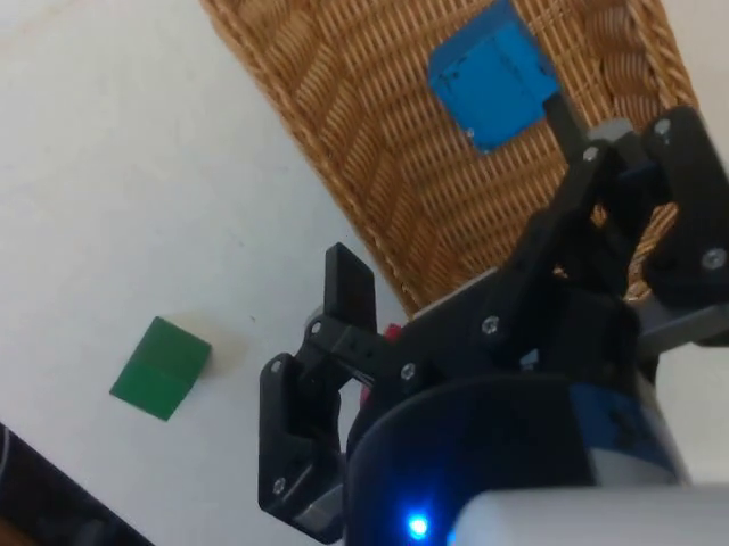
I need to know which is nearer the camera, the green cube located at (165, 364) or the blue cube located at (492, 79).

blue cube

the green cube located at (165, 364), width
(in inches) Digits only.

1.9

